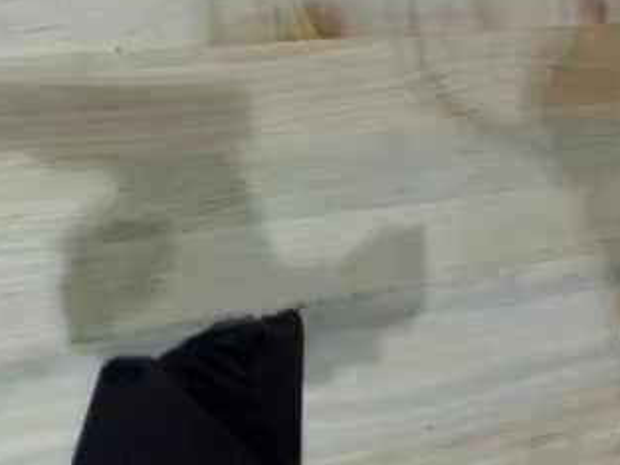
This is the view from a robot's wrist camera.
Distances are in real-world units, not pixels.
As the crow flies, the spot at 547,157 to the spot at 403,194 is 96 millimetres.
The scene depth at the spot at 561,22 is 427 millimetres.
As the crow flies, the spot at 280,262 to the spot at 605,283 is 212 millimetres.
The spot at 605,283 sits 454 millimetres from the camera.
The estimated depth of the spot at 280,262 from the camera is 388 millimetres.
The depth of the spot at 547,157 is 433 millimetres.
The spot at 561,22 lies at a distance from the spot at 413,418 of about 246 millimetres.
